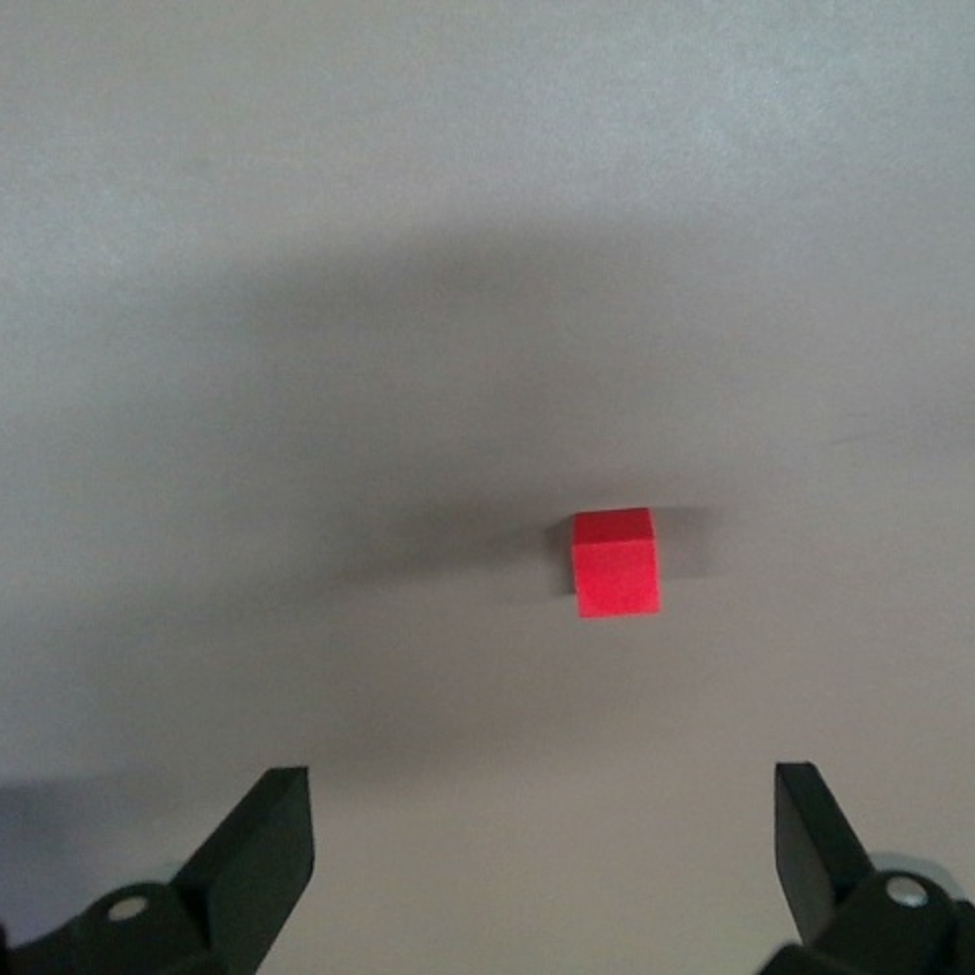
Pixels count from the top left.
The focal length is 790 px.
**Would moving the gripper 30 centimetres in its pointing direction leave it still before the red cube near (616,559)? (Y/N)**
N

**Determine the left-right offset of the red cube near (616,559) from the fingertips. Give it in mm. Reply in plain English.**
The off-center distance of the red cube near (616,559) from the gripper centerline is 21 millimetres right.

